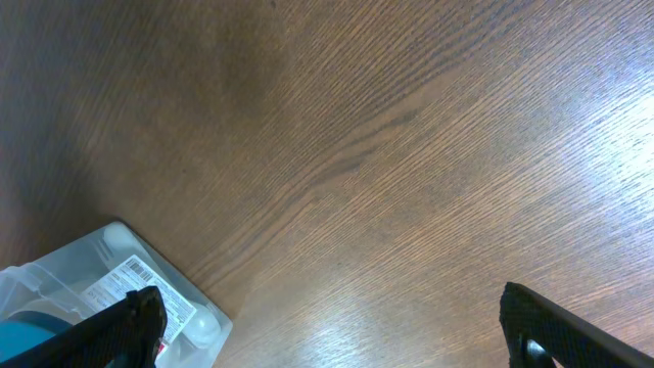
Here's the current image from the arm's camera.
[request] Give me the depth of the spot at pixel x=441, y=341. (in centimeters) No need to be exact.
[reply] 29 cm
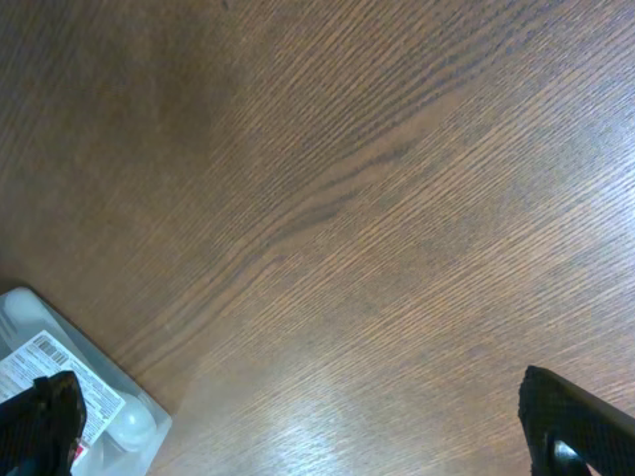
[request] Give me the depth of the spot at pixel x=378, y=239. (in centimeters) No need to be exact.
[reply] 25 cm
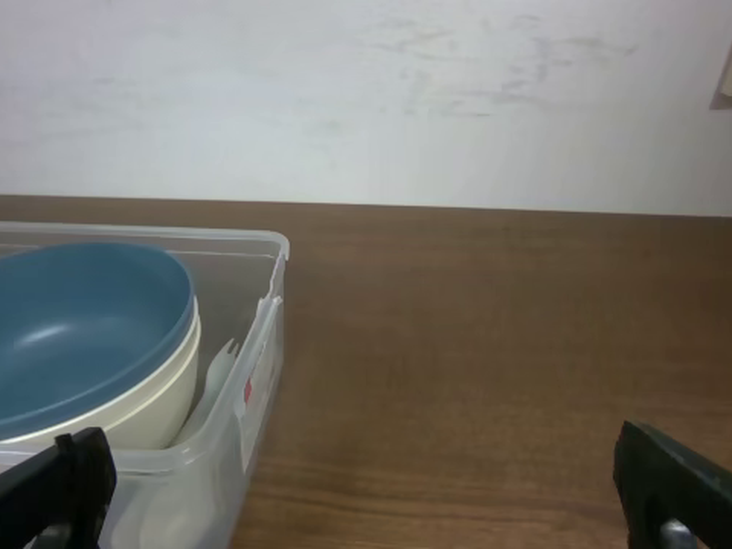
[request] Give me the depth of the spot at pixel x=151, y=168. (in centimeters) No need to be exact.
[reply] 63 cm
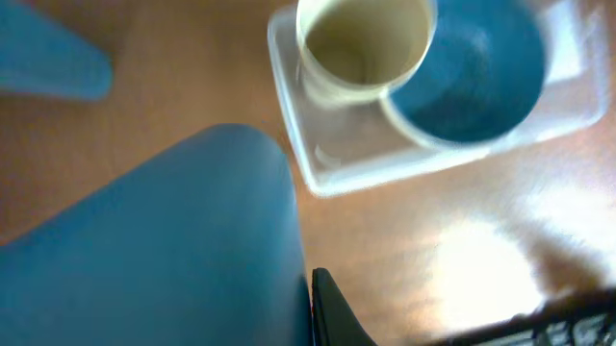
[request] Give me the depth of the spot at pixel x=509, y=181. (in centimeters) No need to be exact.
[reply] 42 cm
